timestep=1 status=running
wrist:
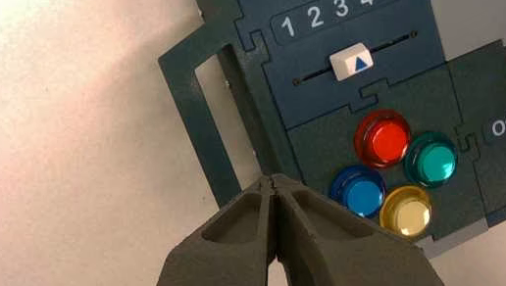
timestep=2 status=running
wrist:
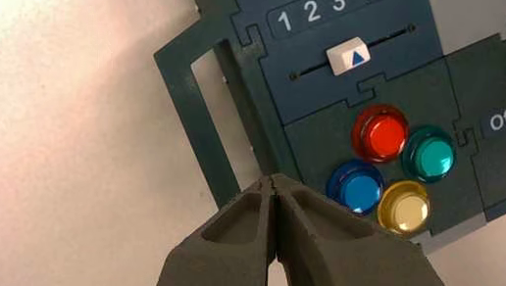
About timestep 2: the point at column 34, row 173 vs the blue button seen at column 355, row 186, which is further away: That would be the point at column 34, row 173.
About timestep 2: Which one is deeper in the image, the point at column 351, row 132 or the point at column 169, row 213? The point at column 169, row 213 is farther.
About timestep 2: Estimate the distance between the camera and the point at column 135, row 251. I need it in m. Its depth is about 0.317 metres.
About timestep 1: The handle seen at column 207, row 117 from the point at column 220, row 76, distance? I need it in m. About 0.091 metres apart.
